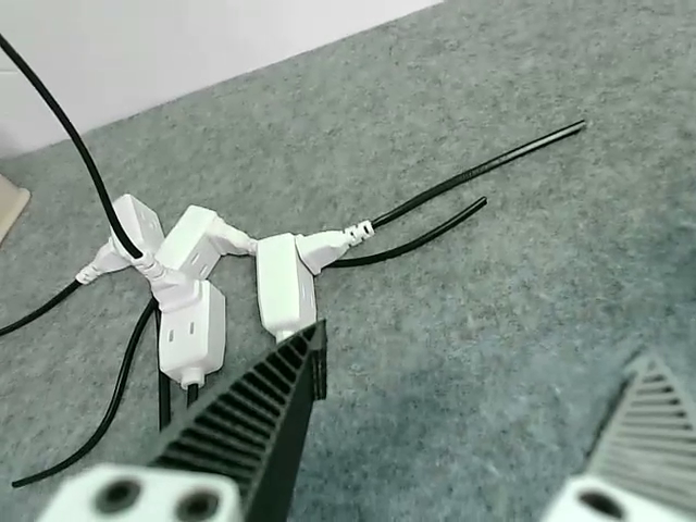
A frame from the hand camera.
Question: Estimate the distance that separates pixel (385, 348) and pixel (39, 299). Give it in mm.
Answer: 258 millimetres

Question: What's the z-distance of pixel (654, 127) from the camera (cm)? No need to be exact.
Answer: 25 centimetres

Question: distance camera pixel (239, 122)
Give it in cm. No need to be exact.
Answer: 39 centimetres

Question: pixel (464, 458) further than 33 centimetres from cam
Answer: No

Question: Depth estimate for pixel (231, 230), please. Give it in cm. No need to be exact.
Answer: 28 centimetres

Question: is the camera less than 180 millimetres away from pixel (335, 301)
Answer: No

